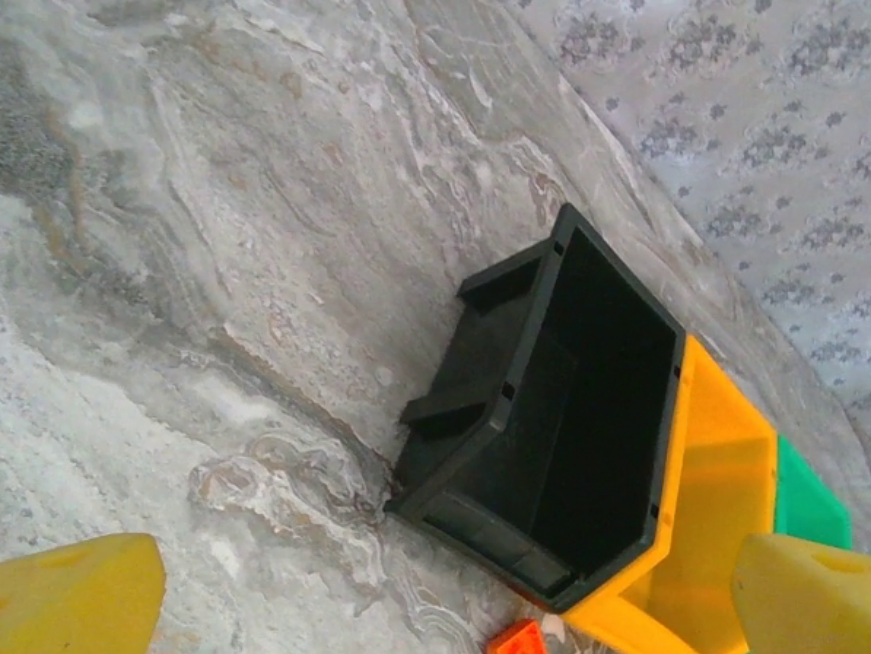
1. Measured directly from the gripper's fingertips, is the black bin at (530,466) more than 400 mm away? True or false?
False
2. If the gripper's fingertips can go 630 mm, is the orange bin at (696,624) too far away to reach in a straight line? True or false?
False
